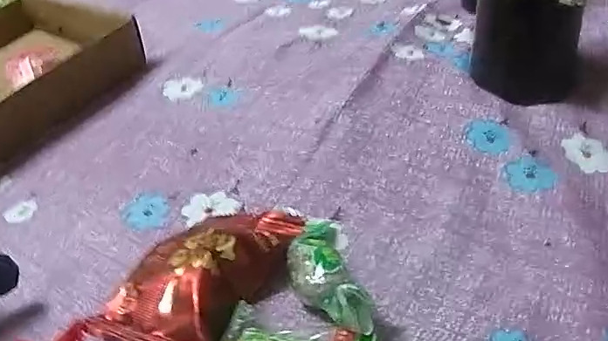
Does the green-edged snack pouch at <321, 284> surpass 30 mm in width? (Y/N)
N
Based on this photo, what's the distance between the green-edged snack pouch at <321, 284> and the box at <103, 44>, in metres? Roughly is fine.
approx 0.23 m
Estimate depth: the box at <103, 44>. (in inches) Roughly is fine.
Approximately 12 in.
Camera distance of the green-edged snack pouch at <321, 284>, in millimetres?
The depth is 177 mm.
